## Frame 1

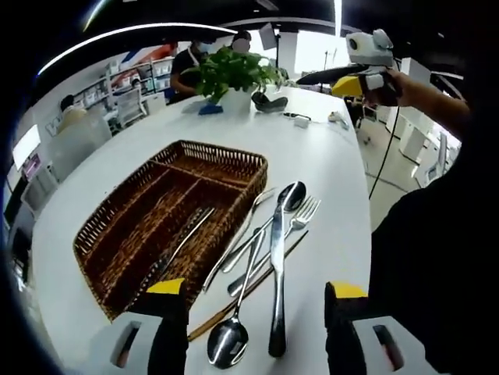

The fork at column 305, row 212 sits 0.275 m from the camera.
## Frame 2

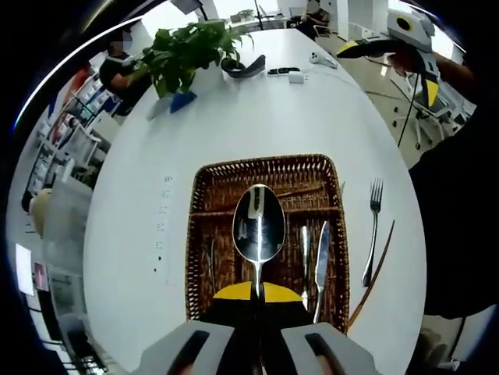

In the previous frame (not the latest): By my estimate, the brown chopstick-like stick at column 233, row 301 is 0.177 m from the camera.
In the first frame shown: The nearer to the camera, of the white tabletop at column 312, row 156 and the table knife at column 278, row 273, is the table knife.
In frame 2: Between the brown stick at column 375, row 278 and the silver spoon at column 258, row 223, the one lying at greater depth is the brown stick.
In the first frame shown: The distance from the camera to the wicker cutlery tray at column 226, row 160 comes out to 0.344 m.
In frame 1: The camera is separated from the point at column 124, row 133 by 0.607 m.
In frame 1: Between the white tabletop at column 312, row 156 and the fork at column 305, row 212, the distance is 0.200 m.
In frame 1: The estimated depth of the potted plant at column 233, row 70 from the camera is 0.467 m.
